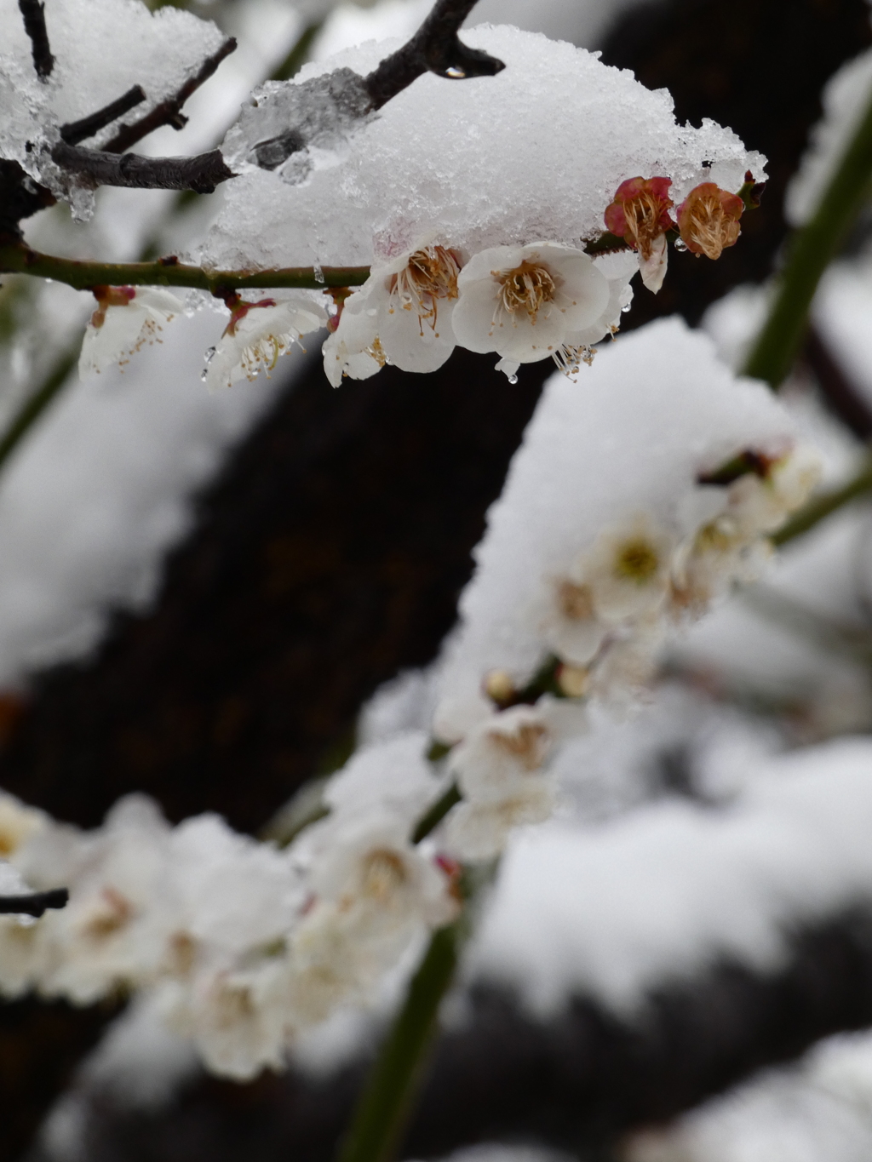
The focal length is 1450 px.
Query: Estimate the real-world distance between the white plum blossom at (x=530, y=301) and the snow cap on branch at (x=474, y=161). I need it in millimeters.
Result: 21 millimeters
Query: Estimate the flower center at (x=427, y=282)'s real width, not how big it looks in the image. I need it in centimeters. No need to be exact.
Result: 1 centimeter
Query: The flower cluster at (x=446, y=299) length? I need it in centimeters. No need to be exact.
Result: 10 centimeters
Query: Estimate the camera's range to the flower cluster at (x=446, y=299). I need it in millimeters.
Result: 216 millimeters
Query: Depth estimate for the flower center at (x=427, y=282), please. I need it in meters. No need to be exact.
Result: 0.22 meters
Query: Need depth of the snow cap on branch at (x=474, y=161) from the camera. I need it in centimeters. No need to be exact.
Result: 21 centimeters
